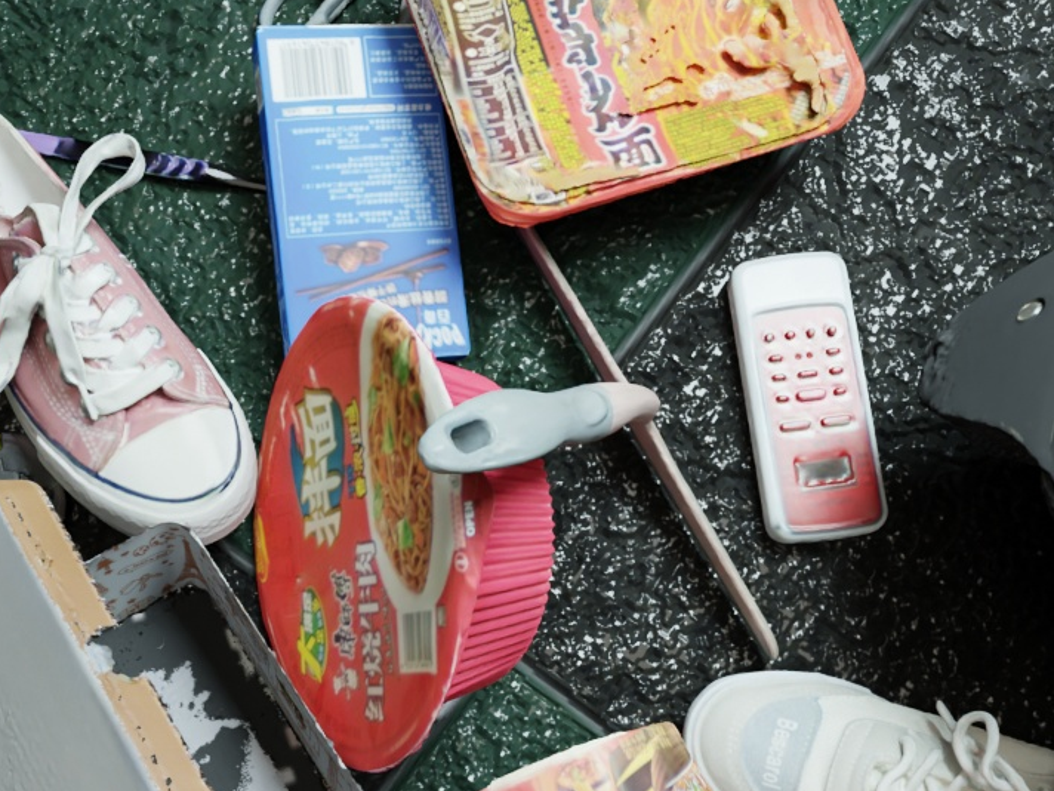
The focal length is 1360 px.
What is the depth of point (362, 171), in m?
0.618
